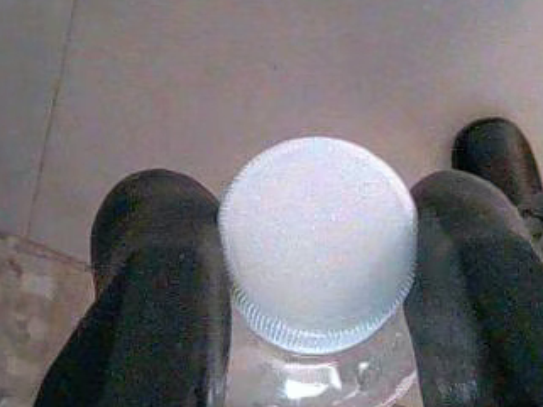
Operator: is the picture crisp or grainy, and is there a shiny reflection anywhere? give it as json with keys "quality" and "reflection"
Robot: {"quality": "grainy", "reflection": true}
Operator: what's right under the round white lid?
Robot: a clear, see-through container
Operator: I want to know how far the spot at (97, 134) is from the camera.
Robot: 676 mm
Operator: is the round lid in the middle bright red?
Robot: no, the lid is white.
Operator: The white cap at (320, 240) is it farther from camera than the spot at (24, 2)? Return a boolean.
Robot: false
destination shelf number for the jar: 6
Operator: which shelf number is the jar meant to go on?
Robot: shelf 6
